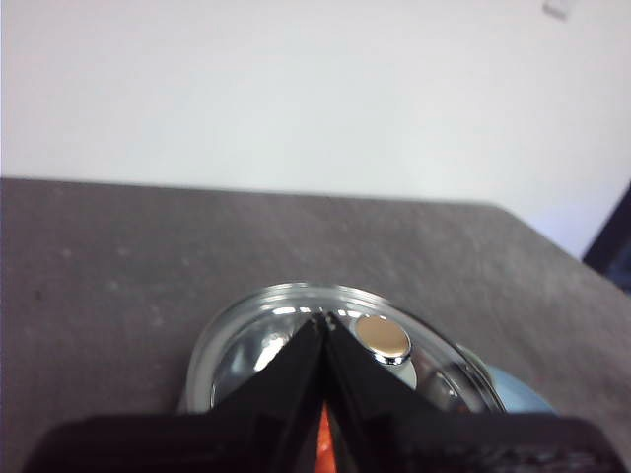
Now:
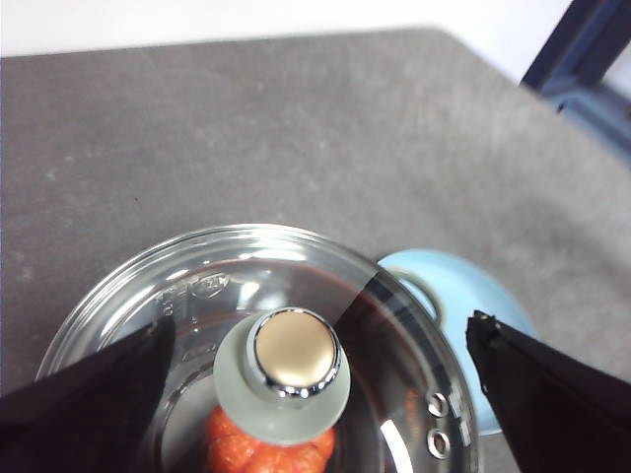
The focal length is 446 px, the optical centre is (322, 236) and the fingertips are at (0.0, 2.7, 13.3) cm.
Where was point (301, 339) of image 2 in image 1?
[384, 333]
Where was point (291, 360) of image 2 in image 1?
[379, 343]
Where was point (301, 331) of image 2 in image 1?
[384, 329]
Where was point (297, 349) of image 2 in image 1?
[382, 338]
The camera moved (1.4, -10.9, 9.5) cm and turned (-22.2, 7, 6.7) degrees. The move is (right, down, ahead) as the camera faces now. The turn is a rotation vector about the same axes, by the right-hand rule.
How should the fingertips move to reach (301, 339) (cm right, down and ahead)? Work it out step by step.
Match in image 1: (384, 333)
Lens distortion: small
With the camera's turn undone = (384, 333) rotated by (22.2, -7, -6.7) degrees = (329, 153)
Disparity in y = 153 - 339 = -186 px
Pixels from centre = 153 - 236 = -83 px
Depth = (focal length * move down - pixels from centre * move ahead) / disparity = (446 * (-10.9) - (-83) * 9.5) / (-186) = (-4861.4 - (-788.5)) / (-186) = -4072.9 / (-186) = 21.9 cm
Right of the camera = (x - centre x) * depth / focal length = (301 - 322) * 21.9 / 446 = -1.0 cm
Down from the camera = (y - centre y) * depth / focal length = (339 - 236) * 21.9 / 446 = 5.1 cm
Offset = (right, down, depth) - fingertips = (-1.0, 5.1, 21.9) - (0.0, 2.7, 13.3) = (-1.0, 2.4, 8.6) cm
Between the fingers? no
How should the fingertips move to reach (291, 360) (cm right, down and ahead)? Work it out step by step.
Match in image 1: (379, 343)
Lens distortion: small
With the camera's turn undone = (379, 343) rotated by (22.2, -7, -6.7) degrees = (325, 164)
Disparity in y = 164 - 360 = -196 px
Pixels from centre = 164 - 236 = -72 px
Depth = (focal length * move down - pixels from centre * move ahead) / disparity = (446 * (-10.9) - (-72) * 9.5) / (-196) = (-4861.4 - (-684)) / (-196) = -4177.4 / (-196) = 21.3 cm
Right of the camera = (x - centre x) * depth / focal length = (291 - 322) * 21.3 / 446 = -1.5 cm
Down from the camera = (y - centre y) * depth / focal length = (360 - 236) * 21.3 / 446 = 5.9 cm
Offset = (right, down, depth) - fingertips = (-1.5, 5.9, 21.3) - (0.0, 2.7, 13.3) = (-1.5, 3.2, 8.0) cm
Between the fingers? no
